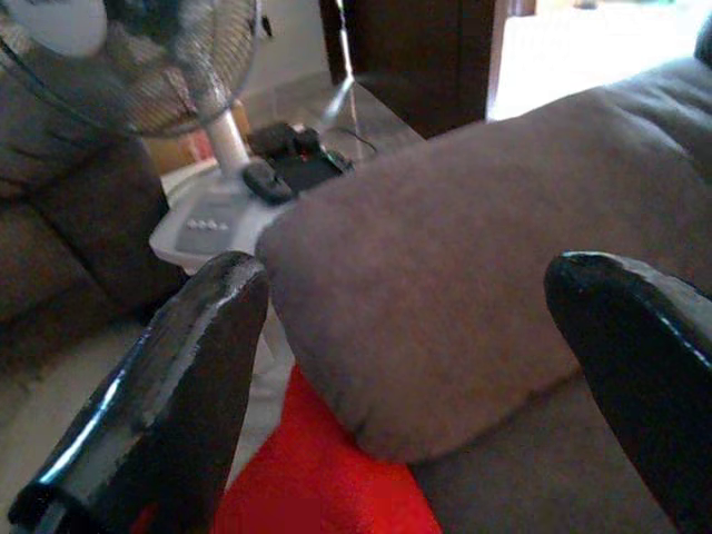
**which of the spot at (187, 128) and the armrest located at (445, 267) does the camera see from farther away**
the spot at (187, 128)

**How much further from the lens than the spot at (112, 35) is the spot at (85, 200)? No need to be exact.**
around 401 millimetres

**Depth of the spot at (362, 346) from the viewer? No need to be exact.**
around 339 millimetres

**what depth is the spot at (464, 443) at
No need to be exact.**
around 364 millimetres

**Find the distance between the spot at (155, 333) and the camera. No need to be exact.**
around 67 millimetres

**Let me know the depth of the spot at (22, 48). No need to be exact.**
around 533 millimetres

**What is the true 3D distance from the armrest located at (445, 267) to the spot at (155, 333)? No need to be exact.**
around 310 millimetres

